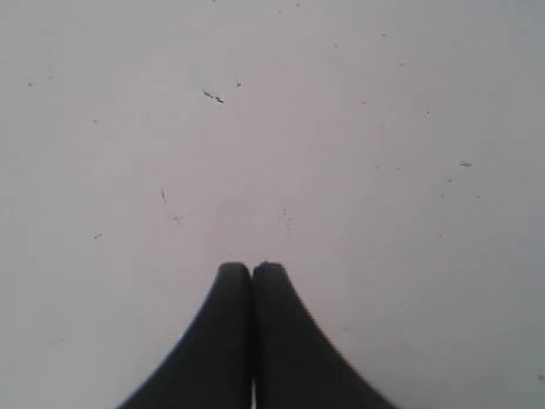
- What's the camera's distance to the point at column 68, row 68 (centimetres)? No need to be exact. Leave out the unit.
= 33
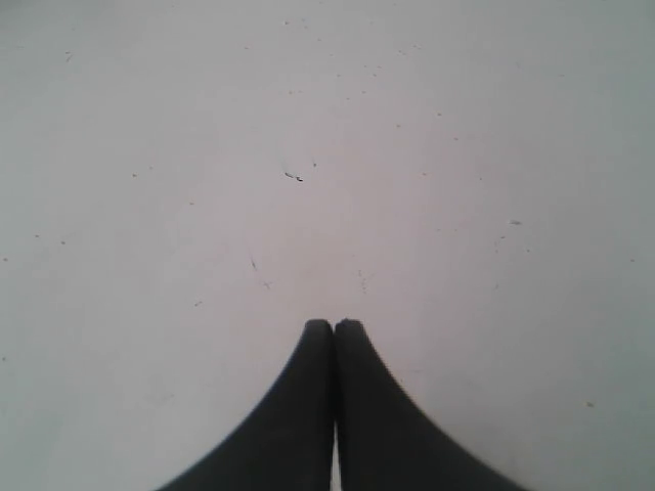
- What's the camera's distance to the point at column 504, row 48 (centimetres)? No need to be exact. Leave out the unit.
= 40
